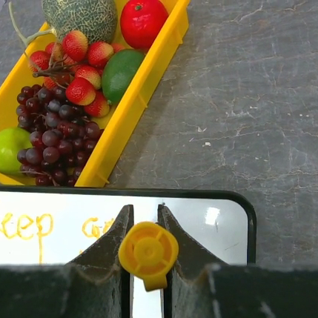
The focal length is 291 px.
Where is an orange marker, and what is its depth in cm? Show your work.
Location: (148, 254)
Edges: (127, 232), (169, 271)
Size in pixels = √((169 - 127)² + (271 - 232)²) = 57 px
Real size ≈ 1.6 cm
Distance = focal length × real size / size in pixels = 291 × 1.6 / 57 = 8.2 cm
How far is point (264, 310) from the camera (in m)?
0.031
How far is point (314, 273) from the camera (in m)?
0.034
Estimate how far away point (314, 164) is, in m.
0.325
